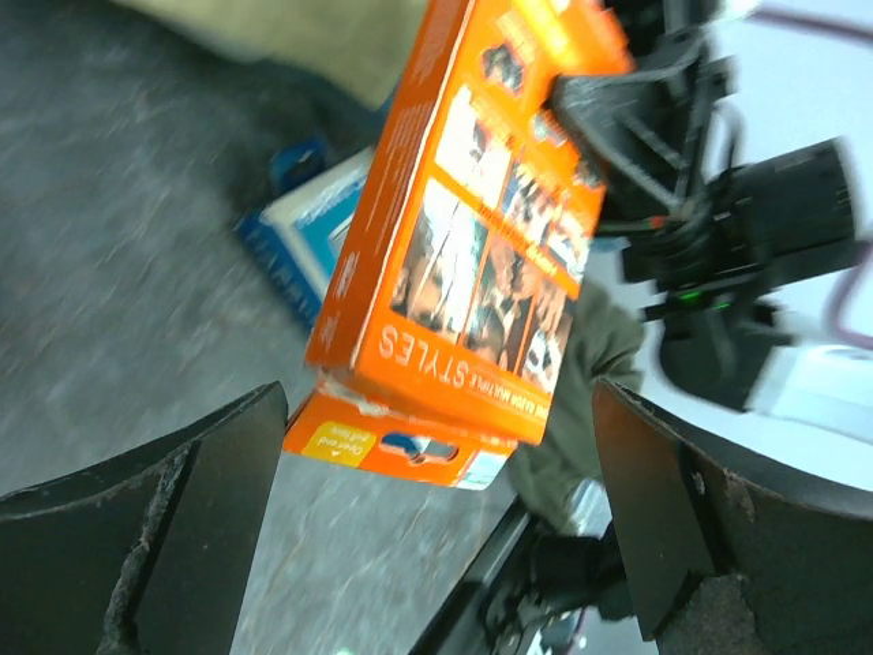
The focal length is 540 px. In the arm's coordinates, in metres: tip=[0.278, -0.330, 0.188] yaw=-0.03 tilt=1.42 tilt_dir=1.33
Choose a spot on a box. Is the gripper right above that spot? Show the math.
Box: at (446, 314)
Going straight down, the gripper lands at: (416, 401)
Gap right in the image: about 0.001 m
Gap up in the image: about 0.026 m
Image right, in the arm's axes = (cos(yaw), sin(yaw)) = (cos(-0.03), sin(-0.03)) = (1.000, -0.030)
Image up, in the arm's axes = (-sin(yaw), cos(yaw)) = (0.030, 1.000)
Move = gap right * image right + gap up * image up = 0.001 * (1.000, -0.030) + 0.026 * (0.030, 1.000) = (0.002, 0.026) m
Target = tip + move = (0.278, -0.330) + (0.002, 0.026) = (0.280, -0.304) m
Distance to move = sqrt(0.002^2 + 0.026^2) = 0.026 m
Lined up (within 0.02 m)? 0.026 >= 0.02, so no
